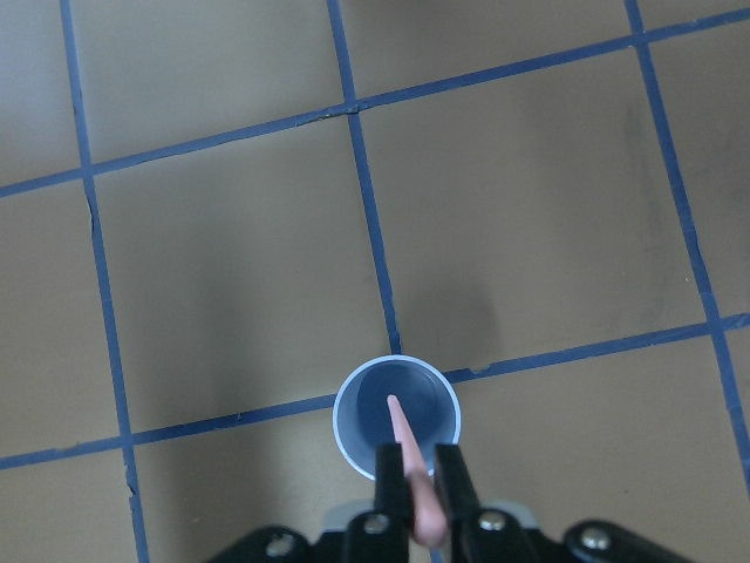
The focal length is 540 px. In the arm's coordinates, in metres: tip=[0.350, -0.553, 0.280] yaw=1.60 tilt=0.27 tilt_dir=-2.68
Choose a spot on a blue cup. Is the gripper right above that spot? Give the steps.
Blue cup: pixel (425, 393)
Going straight down, the gripper lands at: (418, 481)
Gap right in the picture ~ -0.007 m
Gap up in the picture ~ 0.010 m
Picture right, in the arm's axes = (cos(yaw), sin(yaw)) = (cos(1.60), sin(1.60)) = (-0.029, 1.000)
Picture up, in the arm's axes = (-sin(yaw), cos(yaw)) = (-1.000, -0.029)
Move = gap right * picture right + gap up * picture up = -0.007 * (-0.029, 1.000) + 0.010 * (-1.000, -0.029) = (-0.010, -0.007) m
Target = tip + move = (0.350, -0.553) + (-0.010, -0.007) = (0.340, -0.560) m
Length of the move = sqrt((-0.010)**2 + (-0.007)**2) = 0.012 m
Lined up (within 0.02 m)? 0.012 < 0.02, so yes
